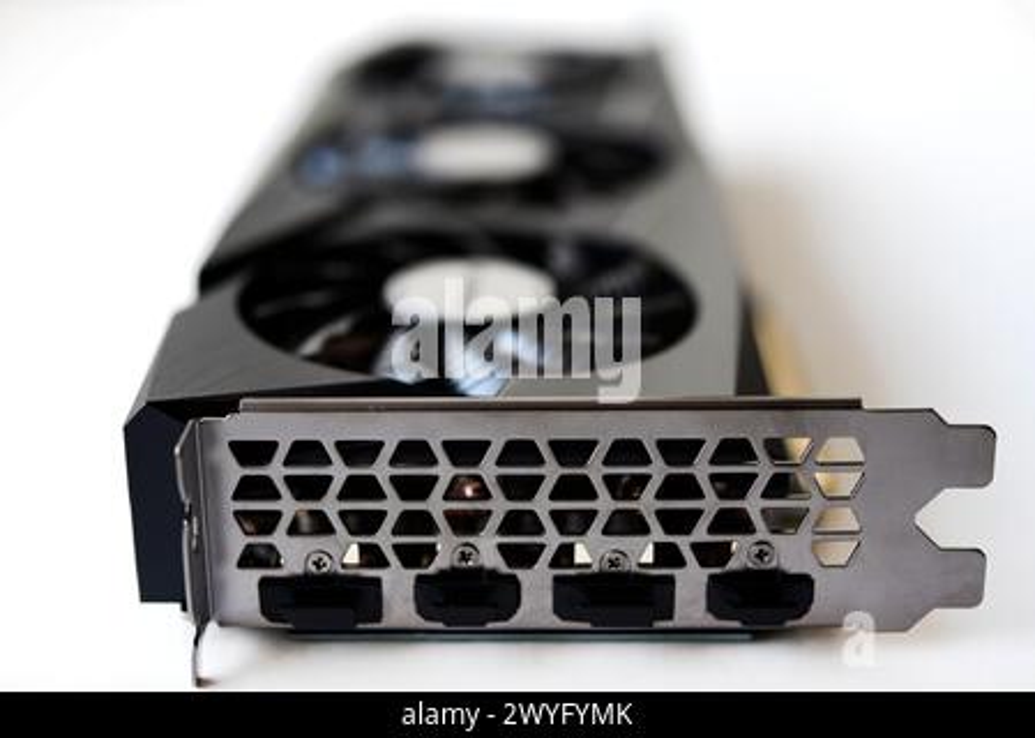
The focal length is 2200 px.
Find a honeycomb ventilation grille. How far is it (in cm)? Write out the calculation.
Position in the image: (542, 501)
Opposite edges: (233, 501), (860, 492)
Size in the image = √((860 − 233)² + (501 − 492)²) = 627 px
True size ≈ 9.4 cm
Depth = focal length × true size ÷ size in the image = 2200 × 9.4 ÷ 627 = 33.0 cm
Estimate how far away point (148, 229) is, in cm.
51.7
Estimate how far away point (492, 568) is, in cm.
33.3
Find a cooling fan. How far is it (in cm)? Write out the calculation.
Position in the image: (471, 261)
Opposite edges: (240, 298), (688, 289)
Size in the image = √((688 − 240)² + (298 − 289)²) = 448 px
True size ≈ 8.2 cm
Depth = focal length × true size ÷ size in the image = 2200 × 8.2 ÷ 448 = 40.3 cm
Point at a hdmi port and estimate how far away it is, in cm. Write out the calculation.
Position in the image: (614, 598)
Opposite edges: (554, 598), (674, 600)
Size in the image = √((674 − 554)² + (600 − 598)²) = 120 px
True size ≈ 1.8 cm
Depth = focal length × true size ÷ size in the image = 2200 × 1.8 ÷ 120 = 33.0 cm
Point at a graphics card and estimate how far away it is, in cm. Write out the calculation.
Position in the image: (512, 383)
Opposite edges: (180, 314), (983, 480)
Size in the image = √((983 − 180)² + (480 − 314)²) = 820 px
True size ≈ 12.5 cm
Depth = focal length × true size ÷ size in the image = 2200 × 12.5 ÷ 820 = 33.5 cm
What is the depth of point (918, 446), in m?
0.325
